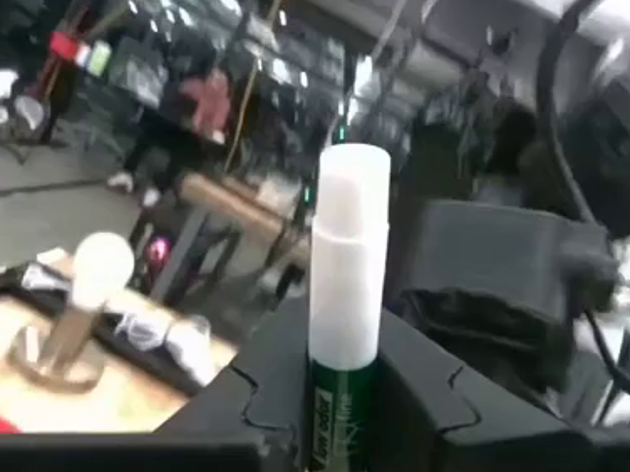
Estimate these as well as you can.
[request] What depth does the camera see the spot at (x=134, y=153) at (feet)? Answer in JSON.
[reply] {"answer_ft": 14.0}
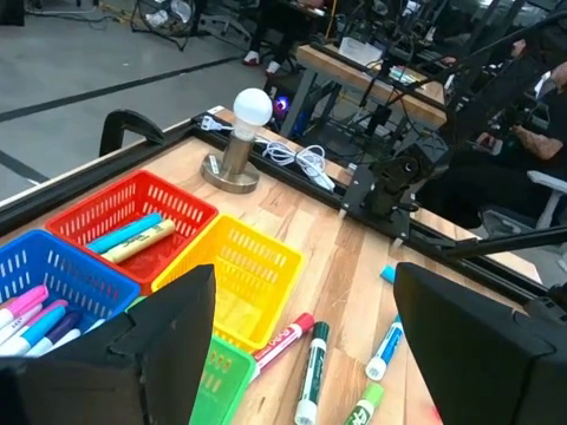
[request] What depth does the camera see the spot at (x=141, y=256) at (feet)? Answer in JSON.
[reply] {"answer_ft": 1.4}
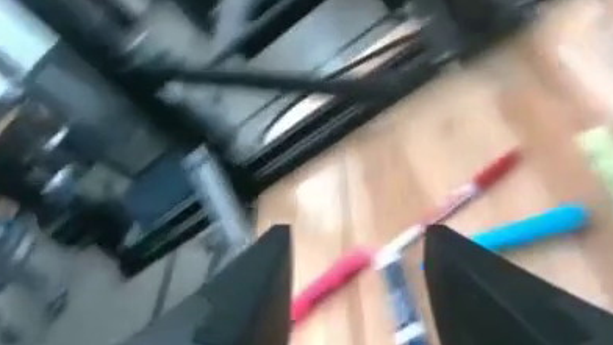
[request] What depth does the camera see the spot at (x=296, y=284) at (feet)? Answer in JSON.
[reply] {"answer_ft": 1.7}
